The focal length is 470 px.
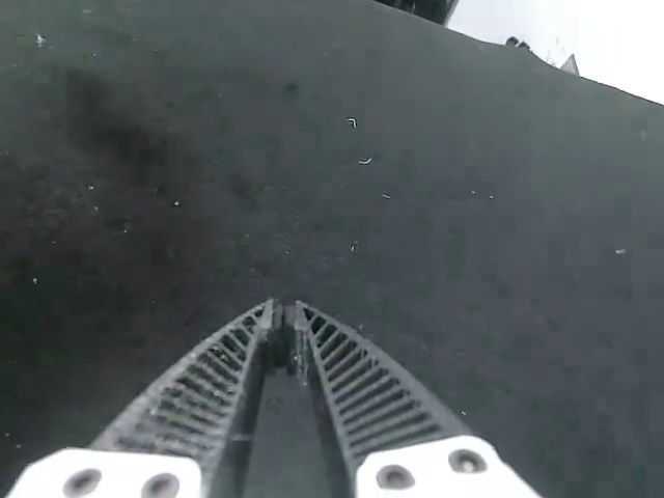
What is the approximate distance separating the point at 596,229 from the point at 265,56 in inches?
9.15

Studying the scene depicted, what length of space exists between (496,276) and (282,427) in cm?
13.3

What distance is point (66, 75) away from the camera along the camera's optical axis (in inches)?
10.63

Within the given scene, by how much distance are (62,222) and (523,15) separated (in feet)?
5.208

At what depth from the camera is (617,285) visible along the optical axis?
25.6cm

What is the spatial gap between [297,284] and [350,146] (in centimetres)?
10.1

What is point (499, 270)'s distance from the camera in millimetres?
247

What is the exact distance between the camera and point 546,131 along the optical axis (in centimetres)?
32.1

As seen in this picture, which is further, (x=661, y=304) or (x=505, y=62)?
(x=505, y=62)

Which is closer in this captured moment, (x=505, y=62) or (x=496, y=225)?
(x=496, y=225)

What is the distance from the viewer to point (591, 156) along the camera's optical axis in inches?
12.41

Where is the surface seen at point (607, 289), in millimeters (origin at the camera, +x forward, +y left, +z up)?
(253, -151, -25)

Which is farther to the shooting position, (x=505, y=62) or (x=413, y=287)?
(x=505, y=62)

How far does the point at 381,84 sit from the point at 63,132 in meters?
0.194

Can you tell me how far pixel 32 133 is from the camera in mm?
241

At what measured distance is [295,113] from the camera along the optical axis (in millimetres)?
286

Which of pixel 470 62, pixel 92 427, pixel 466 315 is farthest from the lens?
pixel 470 62

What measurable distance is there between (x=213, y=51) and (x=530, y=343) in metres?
0.255

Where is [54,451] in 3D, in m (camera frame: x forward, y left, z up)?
(0.164, 0.095, -0.073)

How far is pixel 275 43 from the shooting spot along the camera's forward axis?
0.323 m

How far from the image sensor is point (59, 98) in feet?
0.849

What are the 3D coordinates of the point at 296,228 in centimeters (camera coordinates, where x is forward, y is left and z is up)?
(23.7, 1.5, 0.7)

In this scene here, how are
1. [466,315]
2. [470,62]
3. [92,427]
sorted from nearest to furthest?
[92,427], [466,315], [470,62]
